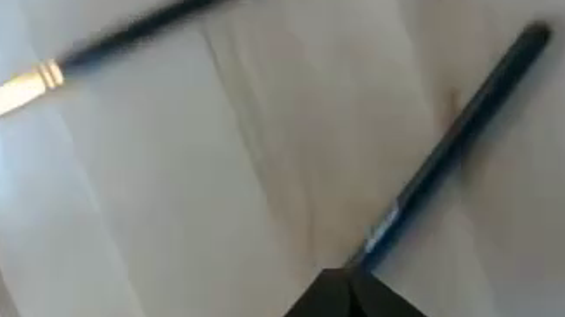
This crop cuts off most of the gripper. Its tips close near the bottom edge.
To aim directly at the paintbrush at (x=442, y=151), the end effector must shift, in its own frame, up.
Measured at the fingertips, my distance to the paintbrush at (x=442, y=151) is 40 mm.
